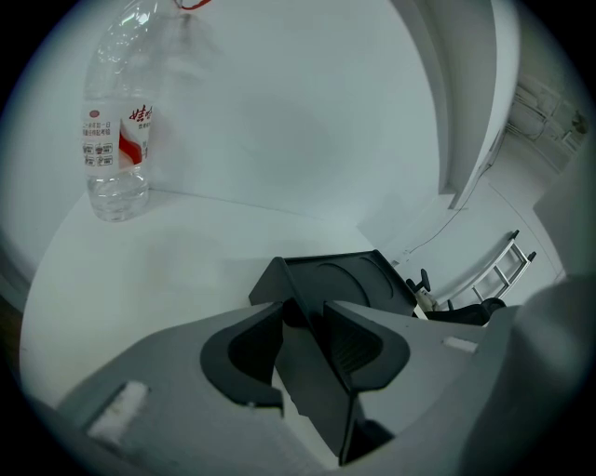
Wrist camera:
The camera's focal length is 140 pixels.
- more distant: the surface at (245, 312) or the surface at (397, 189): The surface at (397, 189)
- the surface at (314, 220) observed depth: 15.7 inches
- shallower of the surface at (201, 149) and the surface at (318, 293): The surface at (318, 293)
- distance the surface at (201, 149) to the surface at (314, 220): 12.3 inches
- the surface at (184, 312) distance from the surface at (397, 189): 27.9 inches
